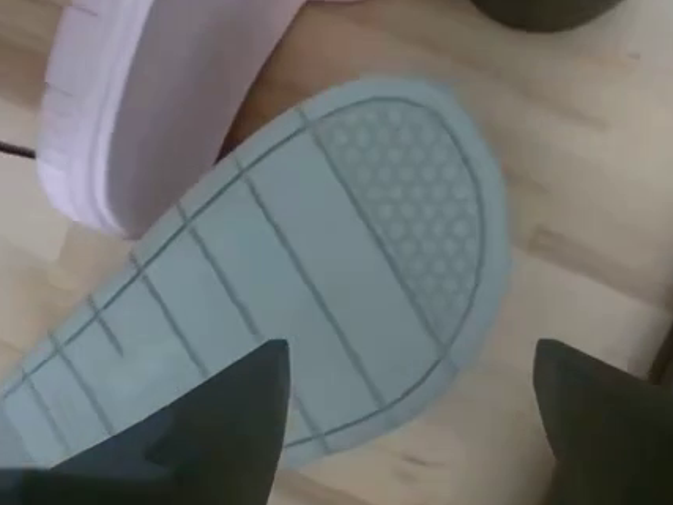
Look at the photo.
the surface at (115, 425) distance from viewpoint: 7.6 in
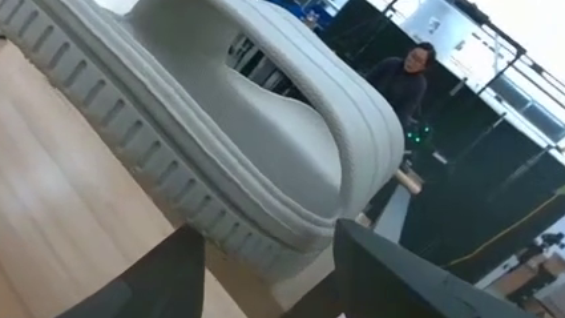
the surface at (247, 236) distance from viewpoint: 4.1 in
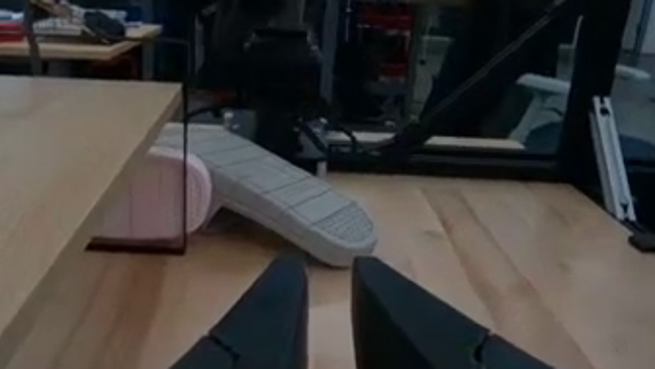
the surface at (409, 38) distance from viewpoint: 138.2 in
